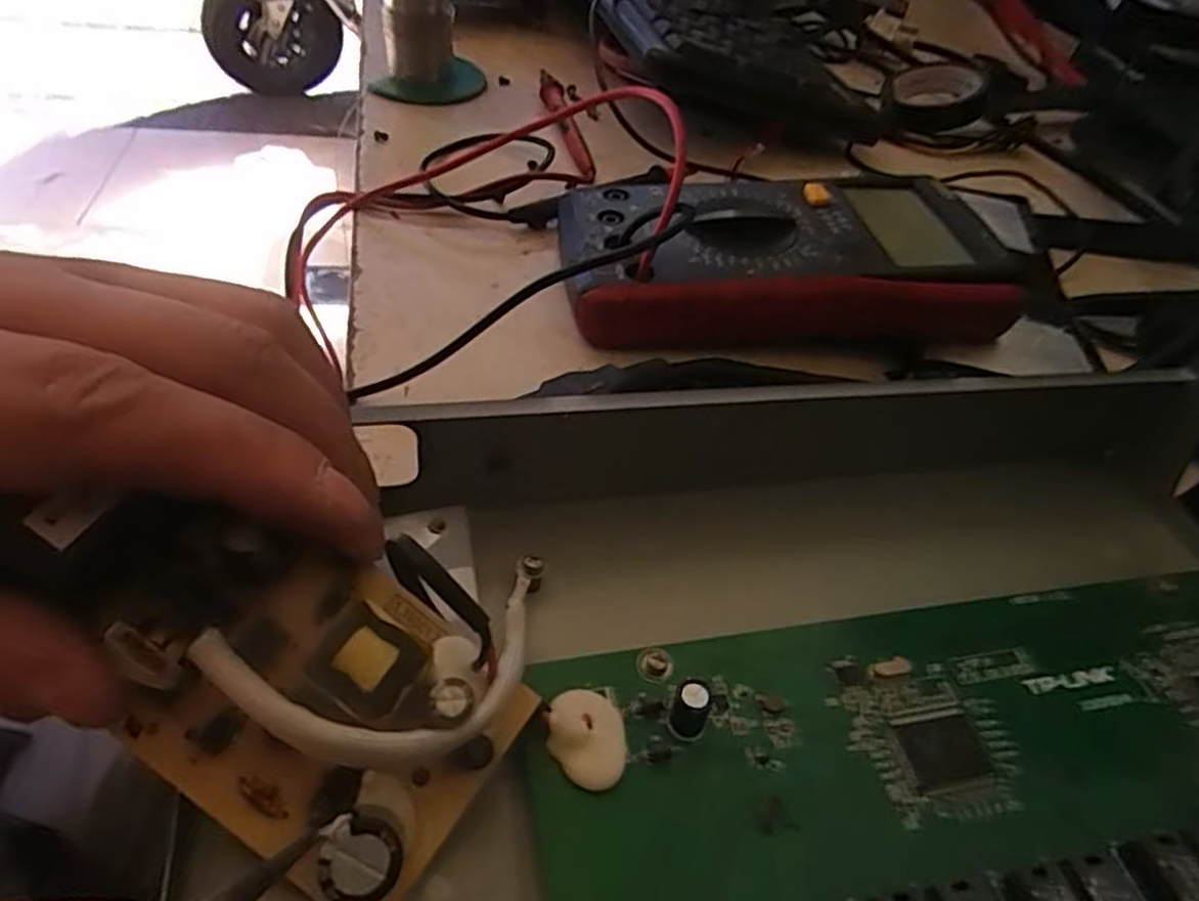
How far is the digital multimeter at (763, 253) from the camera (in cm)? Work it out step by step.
Edges: (560, 265), (1014, 256)
Physical span ≈ 17.1 cm
Span in the image = √((1014 − 560)² + (265 − 256)²) = 454 px
Focal length ≈ 730 px
Distance = focal length × physical span / span in the image = 730 × 17.1 / 454 = 27.5 cm
